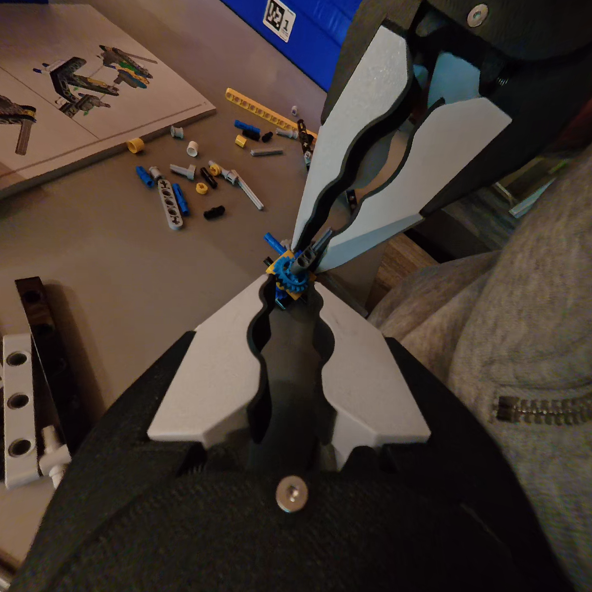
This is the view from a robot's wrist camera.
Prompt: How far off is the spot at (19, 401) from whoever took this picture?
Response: approximately 10 centimetres

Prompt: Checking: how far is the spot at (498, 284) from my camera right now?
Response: approximately 9 centimetres

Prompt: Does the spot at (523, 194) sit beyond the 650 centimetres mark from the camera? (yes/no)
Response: no

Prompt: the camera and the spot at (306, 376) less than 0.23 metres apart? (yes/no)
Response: yes

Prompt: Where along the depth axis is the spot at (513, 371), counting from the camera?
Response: approximately 7 centimetres

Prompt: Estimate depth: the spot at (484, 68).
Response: approximately 10 centimetres

